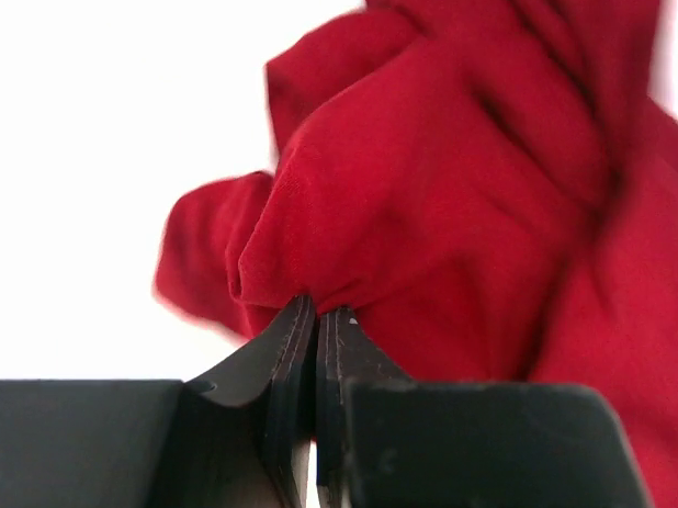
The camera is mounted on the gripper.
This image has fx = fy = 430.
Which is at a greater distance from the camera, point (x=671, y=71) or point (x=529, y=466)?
That would be point (x=671, y=71).
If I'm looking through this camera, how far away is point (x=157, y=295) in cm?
It's roughly 20.4 cm from the lens.
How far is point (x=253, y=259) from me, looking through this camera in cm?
Roughly 15.2 cm.
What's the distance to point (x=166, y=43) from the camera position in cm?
I'd say 19.6 cm.
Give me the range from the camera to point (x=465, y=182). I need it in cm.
Roughly 18.3 cm from the viewpoint.
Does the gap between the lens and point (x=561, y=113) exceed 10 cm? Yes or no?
yes
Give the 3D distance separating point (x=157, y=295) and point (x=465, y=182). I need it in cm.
About 15.1 cm apart.
